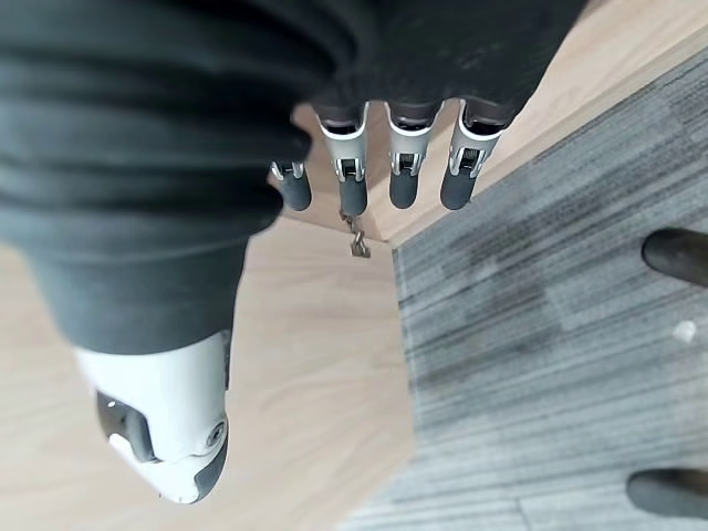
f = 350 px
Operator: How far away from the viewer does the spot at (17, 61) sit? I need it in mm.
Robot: 36 millimetres
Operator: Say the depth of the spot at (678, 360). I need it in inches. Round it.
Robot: 19 inches
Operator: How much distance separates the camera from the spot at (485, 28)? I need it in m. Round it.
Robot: 0.06 metres
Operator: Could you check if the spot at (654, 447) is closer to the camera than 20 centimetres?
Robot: no
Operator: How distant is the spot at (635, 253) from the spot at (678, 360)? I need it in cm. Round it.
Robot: 16 centimetres
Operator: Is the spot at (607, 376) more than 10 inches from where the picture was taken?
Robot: yes
